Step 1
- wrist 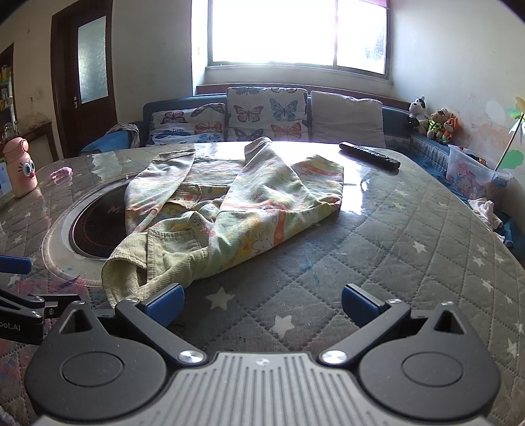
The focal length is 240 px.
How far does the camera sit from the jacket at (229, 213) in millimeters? 263 mm
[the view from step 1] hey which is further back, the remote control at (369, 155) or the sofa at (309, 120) the sofa
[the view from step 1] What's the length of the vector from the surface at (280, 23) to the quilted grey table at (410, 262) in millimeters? 2913 mm
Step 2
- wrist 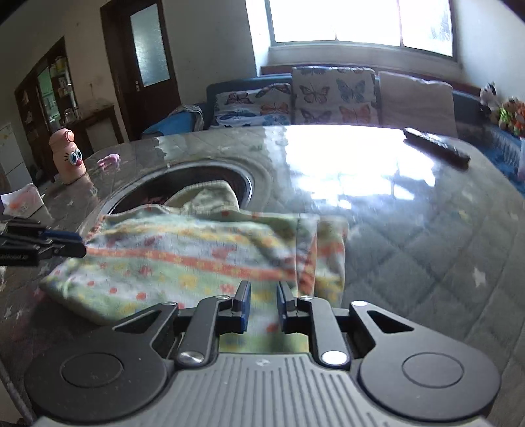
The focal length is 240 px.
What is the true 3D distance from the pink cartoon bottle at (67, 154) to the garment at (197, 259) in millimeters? 590 mm
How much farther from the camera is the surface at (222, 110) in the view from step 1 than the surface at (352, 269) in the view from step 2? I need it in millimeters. 1520 mm
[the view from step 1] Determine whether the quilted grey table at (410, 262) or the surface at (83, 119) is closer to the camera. the quilted grey table at (410, 262)
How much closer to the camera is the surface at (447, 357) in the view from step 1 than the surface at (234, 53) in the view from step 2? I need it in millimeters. 1640 mm
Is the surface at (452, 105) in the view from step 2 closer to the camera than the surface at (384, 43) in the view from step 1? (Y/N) Y
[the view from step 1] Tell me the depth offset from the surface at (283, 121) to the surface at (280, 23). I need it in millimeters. 305 mm
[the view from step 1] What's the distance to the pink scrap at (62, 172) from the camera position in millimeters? 469 mm
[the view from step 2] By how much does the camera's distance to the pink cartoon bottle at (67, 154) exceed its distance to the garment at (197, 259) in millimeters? 271 mm
